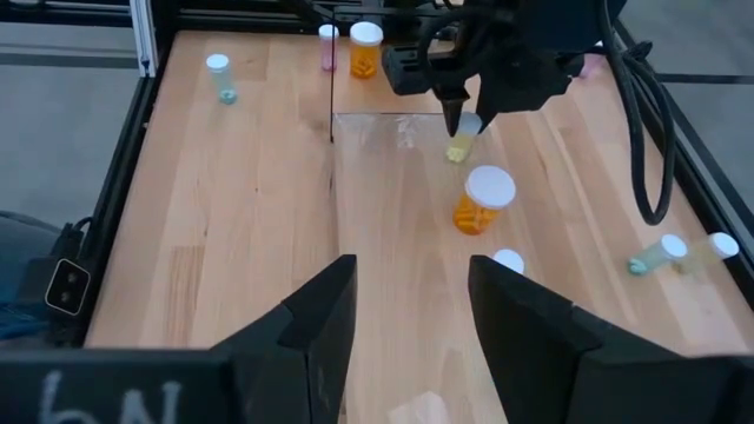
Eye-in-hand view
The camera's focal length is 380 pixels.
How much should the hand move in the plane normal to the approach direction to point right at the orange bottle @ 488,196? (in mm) 91 right, 55 down
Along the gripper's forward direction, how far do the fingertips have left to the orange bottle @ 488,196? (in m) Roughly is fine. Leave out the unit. 0.24
